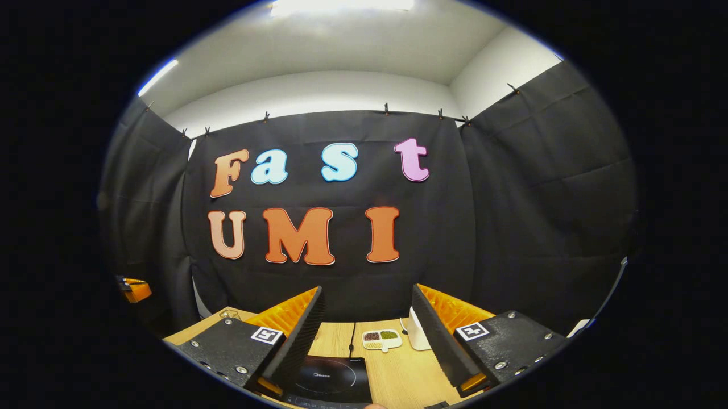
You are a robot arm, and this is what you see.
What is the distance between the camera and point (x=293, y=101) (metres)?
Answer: 1.544 m.
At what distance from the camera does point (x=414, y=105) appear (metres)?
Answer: 1.751 m.
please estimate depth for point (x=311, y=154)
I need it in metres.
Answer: 0.871 m.
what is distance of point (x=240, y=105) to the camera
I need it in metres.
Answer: 1.406 m.
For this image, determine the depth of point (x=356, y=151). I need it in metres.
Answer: 0.904 m.
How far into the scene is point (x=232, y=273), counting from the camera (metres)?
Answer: 0.712 m.
